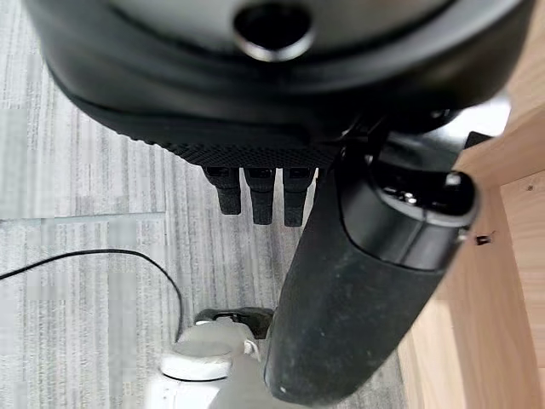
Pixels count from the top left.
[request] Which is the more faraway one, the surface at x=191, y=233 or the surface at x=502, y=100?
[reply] the surface at x=191, y=233
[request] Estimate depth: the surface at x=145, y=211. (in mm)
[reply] about 571 mm
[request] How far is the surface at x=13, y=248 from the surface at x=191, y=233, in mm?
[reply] about 346 mm
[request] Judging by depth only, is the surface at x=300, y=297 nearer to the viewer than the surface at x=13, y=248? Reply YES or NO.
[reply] YES
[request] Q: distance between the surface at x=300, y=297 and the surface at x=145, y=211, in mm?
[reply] about 587 mm
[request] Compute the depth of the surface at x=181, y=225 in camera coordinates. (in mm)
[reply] about 576 mm
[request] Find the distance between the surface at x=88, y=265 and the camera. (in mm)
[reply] about 532 mm
